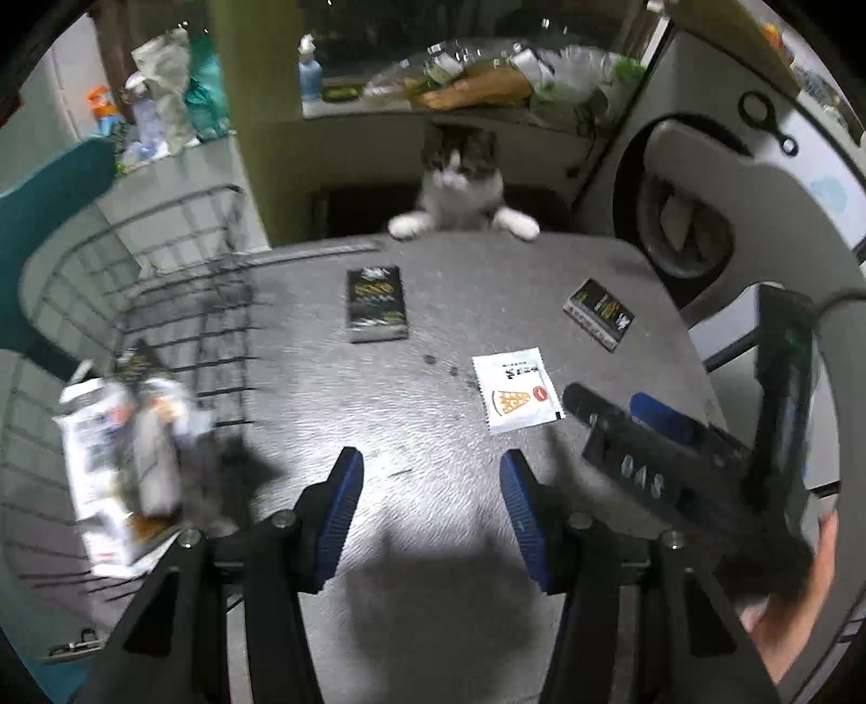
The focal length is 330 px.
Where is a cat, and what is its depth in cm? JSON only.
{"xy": [460, 189], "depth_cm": 33.6}
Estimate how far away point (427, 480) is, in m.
0.22
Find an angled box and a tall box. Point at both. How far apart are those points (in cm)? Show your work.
Angled box: at (598, 314), depth ≈ 27.1 cm
Tall box: at (375, 302), depth ≈ 24.9 cm
Difference across the image ≈ 19.4 cm
Depth difference = 27.1 - 24.9 = 2.2 cm
Straight-line distance = sqrt(difference across the image^2 + depth difference^2) = sqrt(19.4^2 + 2.2^2) = 19.5 cm
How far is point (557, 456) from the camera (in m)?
0.24
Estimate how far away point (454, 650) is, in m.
0.17
